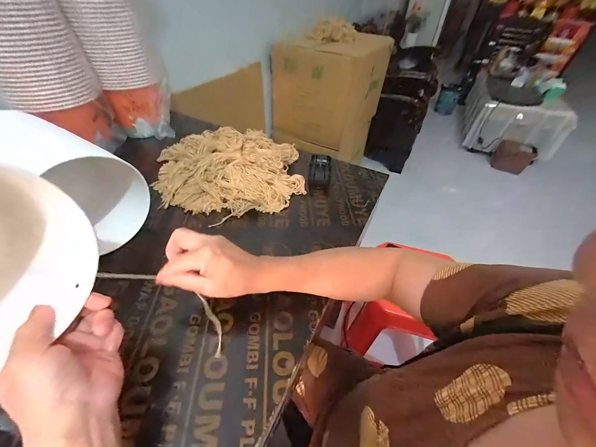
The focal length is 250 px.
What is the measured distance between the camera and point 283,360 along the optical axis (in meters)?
0.315

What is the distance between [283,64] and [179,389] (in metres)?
1.357

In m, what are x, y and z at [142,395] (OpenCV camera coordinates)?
(-0.177, 0.196, 0.285)

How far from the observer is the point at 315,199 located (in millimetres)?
546

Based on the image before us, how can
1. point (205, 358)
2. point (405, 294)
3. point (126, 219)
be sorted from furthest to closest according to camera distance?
point (126, 219) → point (405, 294) → point (205, 358)

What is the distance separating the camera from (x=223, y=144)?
1.828ft

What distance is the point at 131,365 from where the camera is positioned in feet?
0.997

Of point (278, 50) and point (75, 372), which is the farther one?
point (278, 50)

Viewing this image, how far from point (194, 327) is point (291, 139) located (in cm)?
149.5

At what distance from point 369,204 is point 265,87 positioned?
3.371ft

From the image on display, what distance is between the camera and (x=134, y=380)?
0.964ft

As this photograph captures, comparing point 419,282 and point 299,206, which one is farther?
point 299,206

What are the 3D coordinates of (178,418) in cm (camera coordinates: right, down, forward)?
(-12.8, 21.0, 26.9)

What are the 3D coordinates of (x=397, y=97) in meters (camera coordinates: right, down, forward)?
(0.879, -1.109, 2.203)

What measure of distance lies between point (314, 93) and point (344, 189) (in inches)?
45.77

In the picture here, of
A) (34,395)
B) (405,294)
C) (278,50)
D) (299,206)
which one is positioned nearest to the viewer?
(34,395)

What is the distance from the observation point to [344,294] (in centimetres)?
36.2

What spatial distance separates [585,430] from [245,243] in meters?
0.411

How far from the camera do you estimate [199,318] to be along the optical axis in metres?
0.346

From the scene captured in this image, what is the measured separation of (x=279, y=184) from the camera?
1.774 feet

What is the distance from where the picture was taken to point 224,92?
130.9cm

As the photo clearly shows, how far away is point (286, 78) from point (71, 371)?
57.02 inches

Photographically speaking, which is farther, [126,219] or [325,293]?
[126,219]
